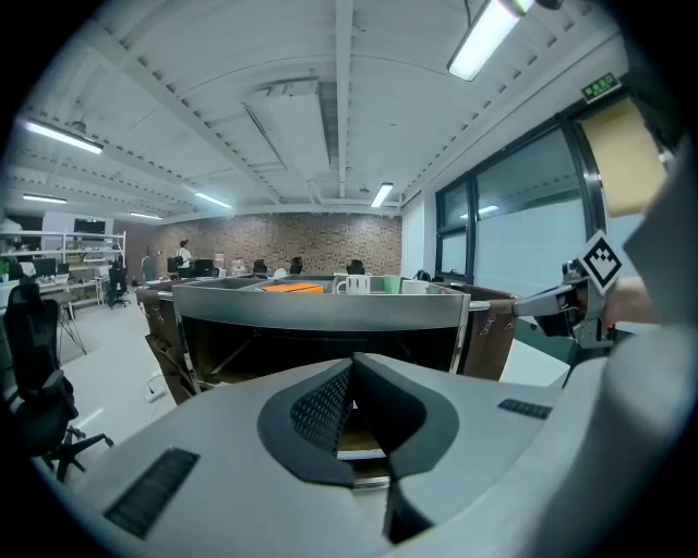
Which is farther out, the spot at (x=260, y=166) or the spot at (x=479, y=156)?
the spot at (x=260, y=166)
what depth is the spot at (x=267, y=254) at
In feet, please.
~14 feet
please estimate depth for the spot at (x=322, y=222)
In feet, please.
~14 feet
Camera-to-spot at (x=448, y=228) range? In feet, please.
~9 feet
